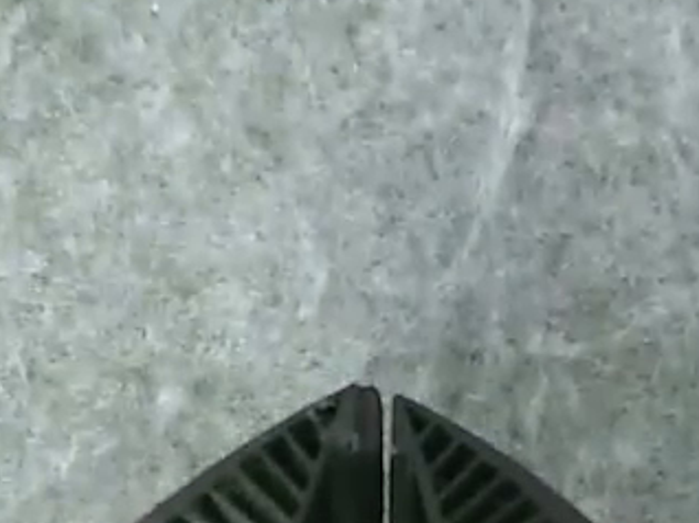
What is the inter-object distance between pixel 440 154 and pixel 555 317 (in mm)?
32

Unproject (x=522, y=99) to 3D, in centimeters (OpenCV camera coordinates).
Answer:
(2.8, -2.6, 15.9)

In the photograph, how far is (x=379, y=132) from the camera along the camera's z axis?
0.537 feet

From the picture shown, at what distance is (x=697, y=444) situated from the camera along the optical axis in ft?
0.49

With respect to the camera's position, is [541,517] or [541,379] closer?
[541,517]

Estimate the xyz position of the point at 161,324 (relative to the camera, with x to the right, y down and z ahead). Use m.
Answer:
(-0.031, 0.010, 0.168)

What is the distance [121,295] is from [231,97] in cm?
3.8

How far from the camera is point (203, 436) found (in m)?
0.17

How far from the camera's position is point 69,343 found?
0.17 metres

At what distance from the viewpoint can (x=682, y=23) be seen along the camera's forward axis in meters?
0.15

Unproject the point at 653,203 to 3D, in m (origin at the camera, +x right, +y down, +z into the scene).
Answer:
(0.048, -0.009, 0.154)

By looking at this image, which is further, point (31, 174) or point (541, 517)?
point (31, 174)

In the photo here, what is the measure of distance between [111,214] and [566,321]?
7.8 centimetres

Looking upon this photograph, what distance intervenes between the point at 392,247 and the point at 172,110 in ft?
0.14

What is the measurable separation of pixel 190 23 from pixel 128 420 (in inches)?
2.66

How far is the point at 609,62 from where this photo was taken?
157mm

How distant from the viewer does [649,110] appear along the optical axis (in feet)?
0.51

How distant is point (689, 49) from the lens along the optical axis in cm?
15.5

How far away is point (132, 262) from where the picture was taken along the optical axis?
0.558ft

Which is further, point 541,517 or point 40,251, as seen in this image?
point 40,251

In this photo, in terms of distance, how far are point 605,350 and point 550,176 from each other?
0.095 ft
